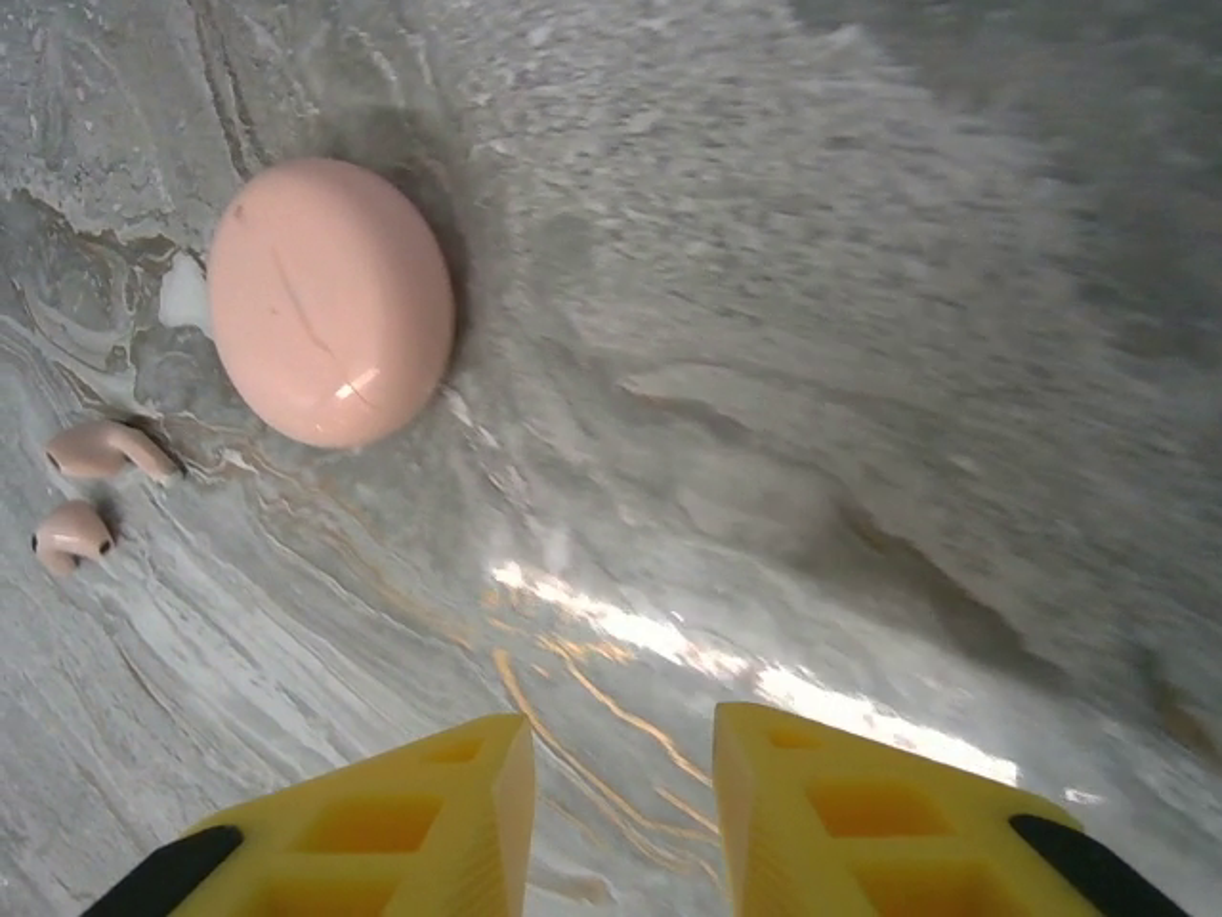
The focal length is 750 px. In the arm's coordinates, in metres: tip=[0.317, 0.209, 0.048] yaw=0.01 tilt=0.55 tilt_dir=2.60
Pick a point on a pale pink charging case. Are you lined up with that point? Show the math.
Pale pink charging case: pixel (329, 277)
Where the gripper would land: (715, 642)
Offset right in the image ≈ -0.057 m
Offset up in the image ≈ 0.061 m
Image right, in the arm's axes = (cos(yaw), sin(yaw)) = (cos(0.01), sin(0.01)) = (1.000, 0.010)
Image up, in the arm's axes = (-sin(yaw), cos(yaw)) = (-0.010, 1.000)
Move = offset right × image right + offset up × image up = -0.057 × (1.000, 0.010) + 0.061 × (-0.010, 1.000) = (-0.058, 0.060) m
New position = tip + move = (0.317, 0.209) + (-0.058, 0.060) = (0.259, 0.269) m
Length of the move = √((-0.058)² + 0.060²) = 0.083 m
Lined up (within 0.02 m)? 0.083 ≥ 0.02, so no
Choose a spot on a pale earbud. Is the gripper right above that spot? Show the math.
Pale earbud: pixel (73, 533)
Where the gripper would land: (715, 642)
Offset right in the image ≈ -0.170 m
Offset up in the image ≈ 0.003 m
Image right, in the arm's axes = (cos(yaw), sin(yaw)) = (cos(0.01), sin(0.01)) = (1.000, 0.010)
Image up, in the arm's axes = (-sin(yaw), cos(yaw)) = (-0.010, 1.000)
Move = offset right × image right + offset up × image up = -0.170 × (1.000, 0.010) + 0.003 × (-0.010, 1.000) = (-0.170, 0.001) m
New position = tip + move = (0.317, 0.209) + (-0.170, 0.001) = (0.147, 0.210) m
Length of the move = √((-0.170)² + 0.001²) = 0.170 m
Lined up (within 0.02 m)? 0.170 ≥ 0.02, so no
